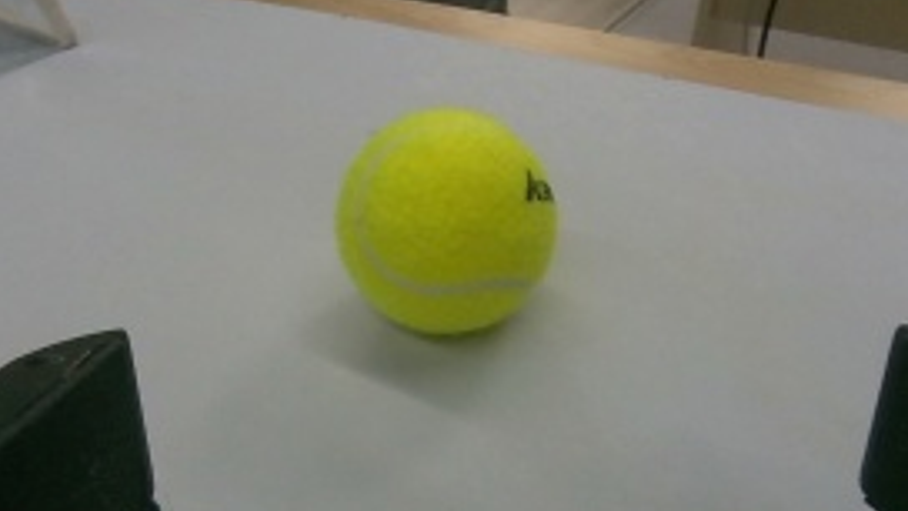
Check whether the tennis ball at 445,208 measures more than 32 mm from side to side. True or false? True.
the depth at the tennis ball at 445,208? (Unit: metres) Approx. 0.191 m.
